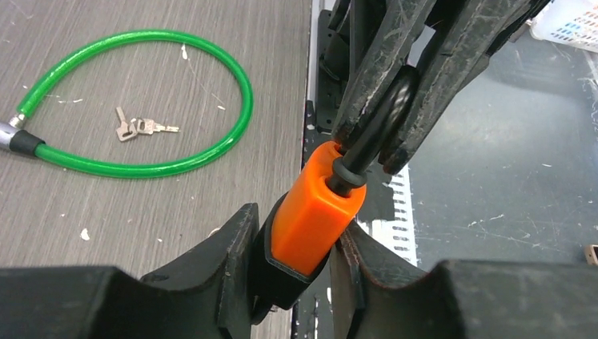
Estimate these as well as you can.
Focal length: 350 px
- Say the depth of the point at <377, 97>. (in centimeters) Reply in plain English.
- Relative to the camera, the point at <377, 97> sits at a depth of 8.5 centimetres.
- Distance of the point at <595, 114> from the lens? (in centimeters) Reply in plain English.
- Along the camera's viewing axis, the point at <595, 114> is 55.1 centimetres out.
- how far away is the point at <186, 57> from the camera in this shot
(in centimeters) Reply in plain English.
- Seen from the camera, the point at <186, 57> lies at a depth of 40.7 centimetres.
